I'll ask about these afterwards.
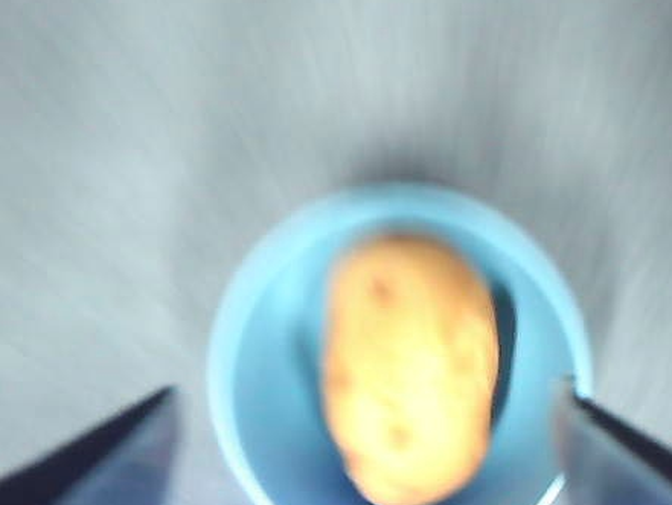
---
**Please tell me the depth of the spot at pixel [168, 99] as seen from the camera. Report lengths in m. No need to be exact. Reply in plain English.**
0.29 m or so.

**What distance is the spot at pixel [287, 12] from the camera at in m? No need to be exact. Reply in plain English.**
Around 0.28 m.

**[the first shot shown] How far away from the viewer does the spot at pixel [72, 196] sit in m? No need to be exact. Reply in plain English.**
0.29 m from the camera.

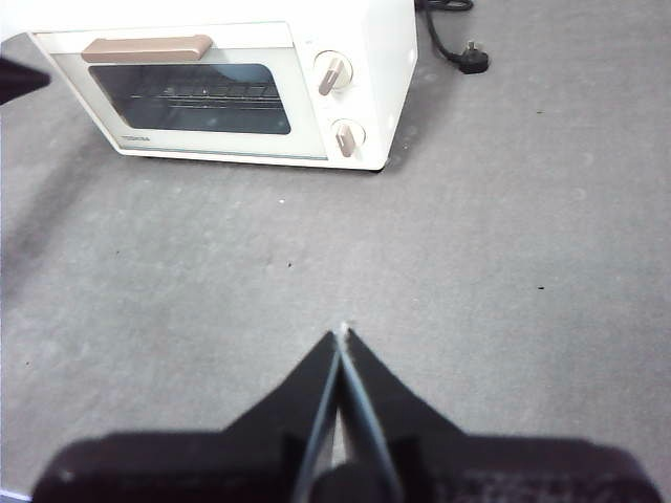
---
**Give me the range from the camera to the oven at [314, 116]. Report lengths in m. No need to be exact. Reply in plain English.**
Close to 0.49 m.

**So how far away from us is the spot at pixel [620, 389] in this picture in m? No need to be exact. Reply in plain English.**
Looks like 0.37 m.

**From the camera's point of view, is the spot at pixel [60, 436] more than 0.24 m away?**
Yes

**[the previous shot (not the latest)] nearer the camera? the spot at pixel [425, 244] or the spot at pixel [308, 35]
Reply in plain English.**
The spot at pixel [425, 244] is closer to the camera.

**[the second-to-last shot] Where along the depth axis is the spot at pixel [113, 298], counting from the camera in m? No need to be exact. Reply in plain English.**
Roughly 0.29 m.

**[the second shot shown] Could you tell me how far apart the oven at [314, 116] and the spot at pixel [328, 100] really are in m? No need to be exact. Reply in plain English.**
That's roughly 0.03 m.

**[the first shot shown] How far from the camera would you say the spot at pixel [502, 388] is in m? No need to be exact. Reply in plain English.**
The spot at pixel [502, 388] sits about 0.26 m away.

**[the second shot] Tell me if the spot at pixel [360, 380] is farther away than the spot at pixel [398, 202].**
No

